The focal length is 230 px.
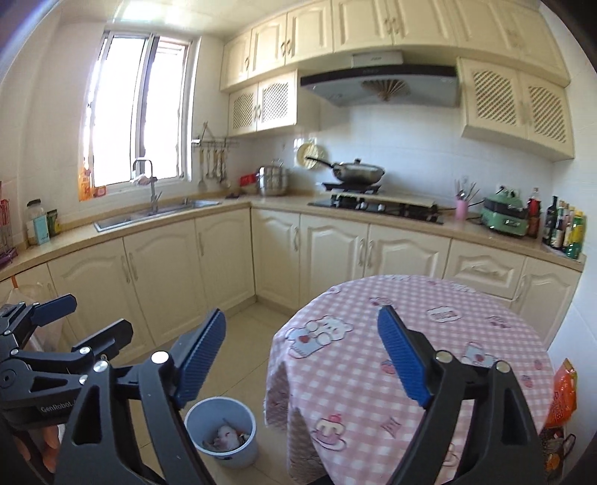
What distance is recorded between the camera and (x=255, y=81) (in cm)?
147.8

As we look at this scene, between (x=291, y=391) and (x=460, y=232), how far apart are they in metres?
0.944

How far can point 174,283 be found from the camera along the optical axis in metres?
1.136

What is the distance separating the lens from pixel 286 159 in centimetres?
193.2

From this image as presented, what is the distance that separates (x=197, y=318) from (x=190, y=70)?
201.9 centimetres

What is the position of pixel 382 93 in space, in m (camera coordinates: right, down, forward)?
(0.510, -0.972, 1.129)

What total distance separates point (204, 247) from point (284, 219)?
510mm

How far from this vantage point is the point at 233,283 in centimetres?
153.1

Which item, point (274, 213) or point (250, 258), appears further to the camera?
point (250, 258)

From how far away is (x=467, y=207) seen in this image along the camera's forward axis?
1.111 meters

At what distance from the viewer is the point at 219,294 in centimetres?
143.9

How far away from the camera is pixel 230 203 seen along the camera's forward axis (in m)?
1.420

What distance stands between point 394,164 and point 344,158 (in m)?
0.386

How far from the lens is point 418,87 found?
3.061 feet

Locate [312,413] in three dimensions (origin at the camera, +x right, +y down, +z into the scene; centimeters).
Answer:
(1.5, 21.0, 23.9)

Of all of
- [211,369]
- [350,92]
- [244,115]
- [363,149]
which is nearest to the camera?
[211,369]

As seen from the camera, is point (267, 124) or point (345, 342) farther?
point (267, 124)

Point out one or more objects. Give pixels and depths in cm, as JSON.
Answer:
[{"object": "bin", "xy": [194, 418], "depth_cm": 58.6}, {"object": "trash", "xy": [226, 438], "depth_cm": 62.7}]
